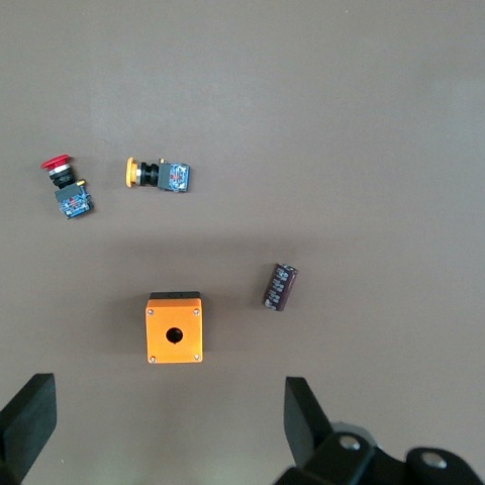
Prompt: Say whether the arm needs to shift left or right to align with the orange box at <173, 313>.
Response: Left

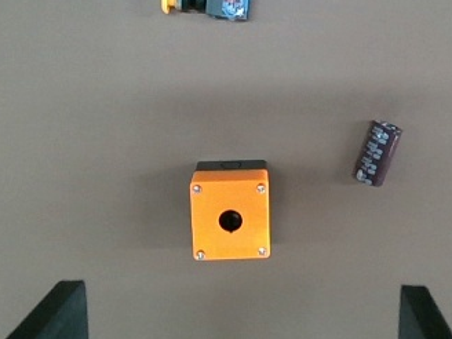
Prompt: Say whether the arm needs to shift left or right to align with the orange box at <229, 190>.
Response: Left

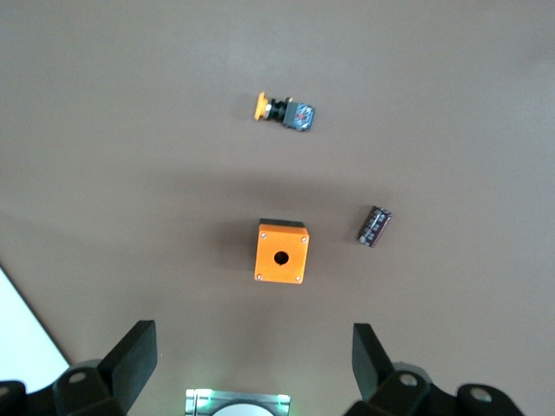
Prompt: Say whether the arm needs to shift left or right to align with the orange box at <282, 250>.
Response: Right

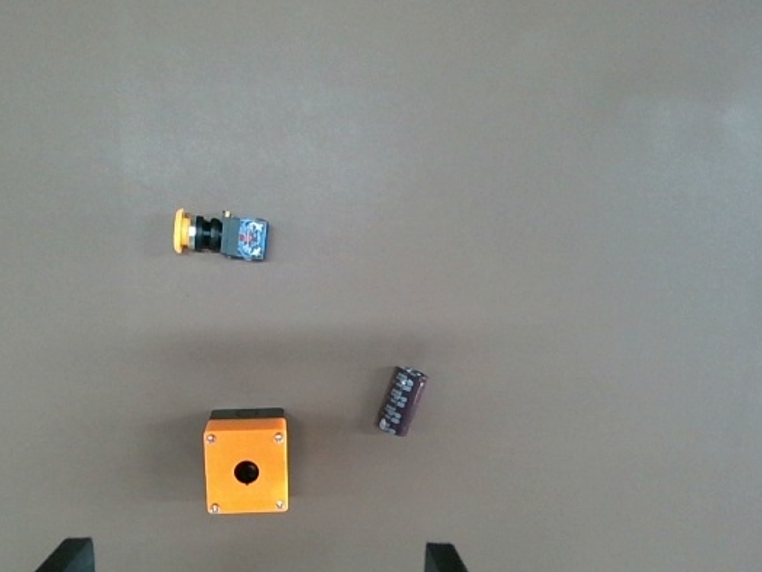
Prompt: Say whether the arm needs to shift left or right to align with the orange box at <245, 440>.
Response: Left

